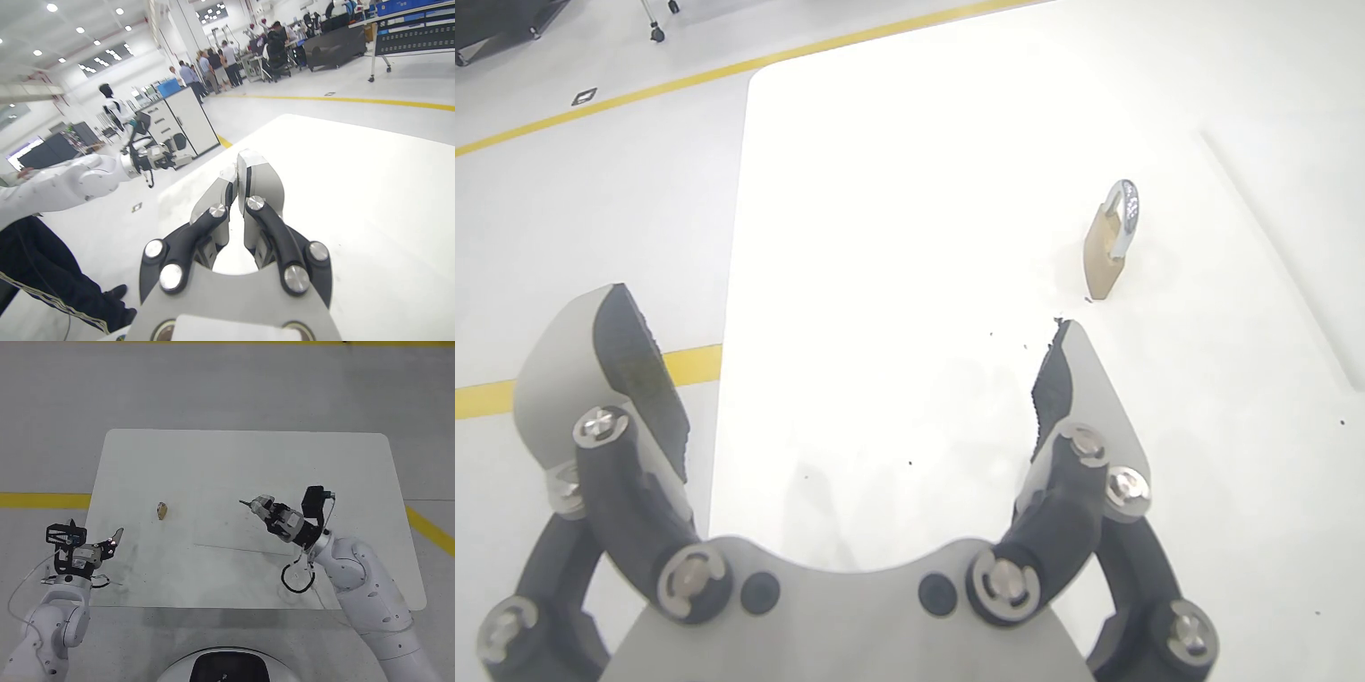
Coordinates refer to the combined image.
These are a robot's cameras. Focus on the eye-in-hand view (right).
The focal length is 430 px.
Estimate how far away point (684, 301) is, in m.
1.196
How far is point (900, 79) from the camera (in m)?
0.399
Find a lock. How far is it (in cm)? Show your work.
Position in the image: (1108, 249)
Edges: (1090, 297), (1127, 179)
Apparent span = √((1127 - 1090)² + (297 - 179)²) = 124 px
True span ≈ 6.8 cm
Distance = focal length · true span / apparent span = 430 · 6.8 / 124 = 23.6 cm
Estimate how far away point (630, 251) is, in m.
1.361
